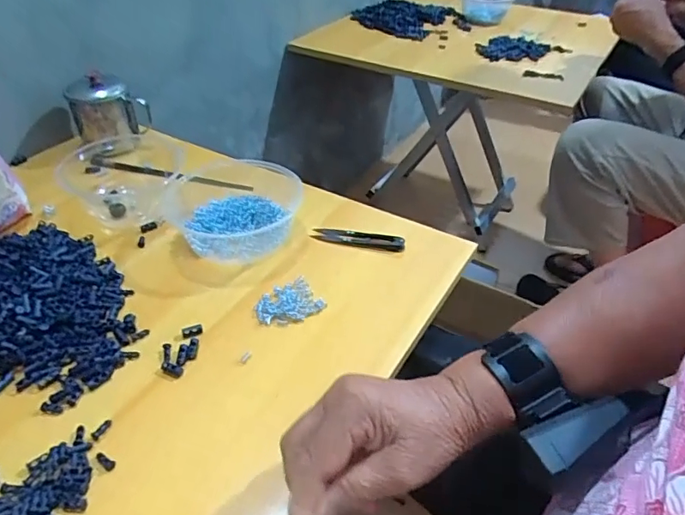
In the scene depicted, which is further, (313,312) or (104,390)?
(313,312)

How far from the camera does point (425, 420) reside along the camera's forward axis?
29.7 centimetres

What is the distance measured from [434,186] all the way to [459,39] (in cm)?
60.5

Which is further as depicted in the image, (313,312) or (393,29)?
(393,29)

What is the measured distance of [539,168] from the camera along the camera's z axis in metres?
1.665

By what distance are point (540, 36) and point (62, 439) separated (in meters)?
1.203

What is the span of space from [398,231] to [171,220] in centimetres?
25.8

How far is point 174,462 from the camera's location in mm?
362

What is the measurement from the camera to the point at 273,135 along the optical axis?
1.202 metres

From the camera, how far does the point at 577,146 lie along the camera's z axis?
2.668 ft

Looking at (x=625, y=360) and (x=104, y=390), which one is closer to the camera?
(x=625, y=360)

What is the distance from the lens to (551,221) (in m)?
0.913

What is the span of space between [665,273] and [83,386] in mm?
433

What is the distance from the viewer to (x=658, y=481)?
233mm

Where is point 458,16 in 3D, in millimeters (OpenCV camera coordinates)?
(286, -595, 1255)

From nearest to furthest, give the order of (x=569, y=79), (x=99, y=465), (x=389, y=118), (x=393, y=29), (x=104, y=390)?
(x=99, y=465) → (x=104, y=390) → (x=569, y=79) → (x=393, y=29) → (x=389, y=118)

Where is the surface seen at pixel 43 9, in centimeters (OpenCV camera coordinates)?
(-38.6, -32.0, 64.3)

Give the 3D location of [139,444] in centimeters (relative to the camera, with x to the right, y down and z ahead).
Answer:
(-15.1, 13.9, 37.0)

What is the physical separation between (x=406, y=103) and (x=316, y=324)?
1295mm

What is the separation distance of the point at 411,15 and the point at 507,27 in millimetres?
295

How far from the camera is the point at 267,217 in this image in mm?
568

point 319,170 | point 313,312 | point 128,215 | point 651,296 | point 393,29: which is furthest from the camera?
point 319,170

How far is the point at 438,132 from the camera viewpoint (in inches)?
52.81
